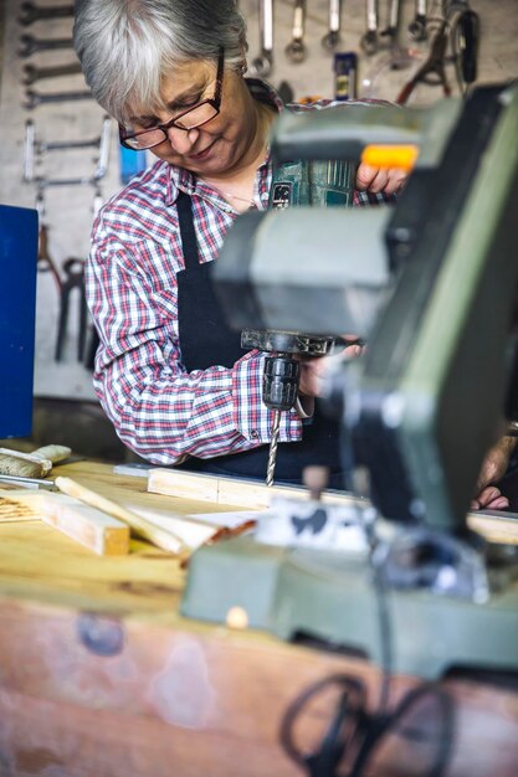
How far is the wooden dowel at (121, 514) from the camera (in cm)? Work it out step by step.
Opposite edges: (57, 477), (187, 552)
Real size parallel to the image plane ≈ 19.4 cm
Size in pixels = √((187 - 57)² + (552 - 477)²) = 150 px
Focal length ≈ 970 px
Distance = focal length × real size / size in pixels = 970 × 19.4 / 150 = 125.5 cm
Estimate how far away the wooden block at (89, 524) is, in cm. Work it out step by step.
Opposite edges: (39, 502), (129, 548)
Real size parallel to the image plane ≈ 13.0 cm
Size in pixels = √((129 - 39)² + (548 - 502)²) = 101 px
Distance = focal length × real size / size in pixels = 970 × 13.0 / 101 = 124.9 cm
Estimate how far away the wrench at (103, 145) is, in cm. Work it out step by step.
Opposite edges: (109, 119), (99, 181)
Real size parallel to the image plane ≈ 24.5 cm
Size in pixels = √((109 - 99)² + (181 - 119)²) = 63 px
Distance = focal length × real size / size in pixels = 970 × 24.5 / 63 = 377.2 cm
